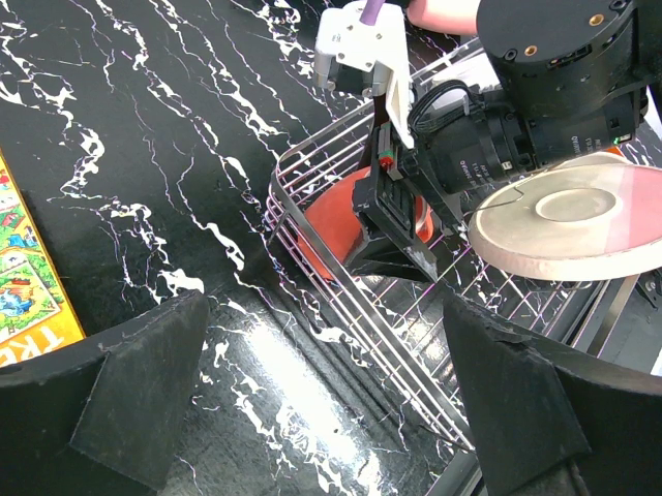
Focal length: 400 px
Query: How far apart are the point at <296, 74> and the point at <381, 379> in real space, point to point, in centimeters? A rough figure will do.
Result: Estimated: 35 centimeters.
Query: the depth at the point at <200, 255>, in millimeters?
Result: Looks like 359 millimeters.
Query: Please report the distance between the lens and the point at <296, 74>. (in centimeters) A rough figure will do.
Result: Around 46 centimeters.
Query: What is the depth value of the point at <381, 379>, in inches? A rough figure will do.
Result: 15 inches, roughly.
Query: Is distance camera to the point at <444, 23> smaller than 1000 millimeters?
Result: yes
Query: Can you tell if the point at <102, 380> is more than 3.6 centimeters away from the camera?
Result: yes
